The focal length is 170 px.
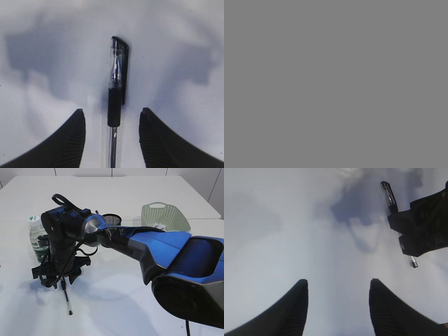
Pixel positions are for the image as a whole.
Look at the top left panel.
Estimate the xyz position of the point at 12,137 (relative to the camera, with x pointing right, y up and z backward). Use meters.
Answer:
(-0.093, -0.056, -0.160)

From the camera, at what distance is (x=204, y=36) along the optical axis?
0.119 m

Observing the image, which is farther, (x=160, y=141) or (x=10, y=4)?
(x=10, y=4)

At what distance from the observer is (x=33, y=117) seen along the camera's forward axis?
0.499 ft

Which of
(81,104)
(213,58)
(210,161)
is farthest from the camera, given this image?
(81,104)

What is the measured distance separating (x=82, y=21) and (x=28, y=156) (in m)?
0.095

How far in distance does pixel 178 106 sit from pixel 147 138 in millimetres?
47

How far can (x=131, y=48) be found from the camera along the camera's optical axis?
0.127 m

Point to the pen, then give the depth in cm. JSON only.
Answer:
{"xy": [115, 98], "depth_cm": 12.9}

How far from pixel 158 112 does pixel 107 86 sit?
0.148 feet

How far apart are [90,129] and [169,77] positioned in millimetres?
78

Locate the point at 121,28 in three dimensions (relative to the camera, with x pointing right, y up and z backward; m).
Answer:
(0.006, 0.036, -0.125)

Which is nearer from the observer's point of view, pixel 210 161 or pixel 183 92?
pixel 210 161

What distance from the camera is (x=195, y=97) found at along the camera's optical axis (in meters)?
0.129

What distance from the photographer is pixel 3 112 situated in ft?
0.511

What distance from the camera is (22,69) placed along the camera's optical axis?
0.144 meters

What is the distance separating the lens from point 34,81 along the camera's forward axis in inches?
5.68

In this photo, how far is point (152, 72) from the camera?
0.129 metres
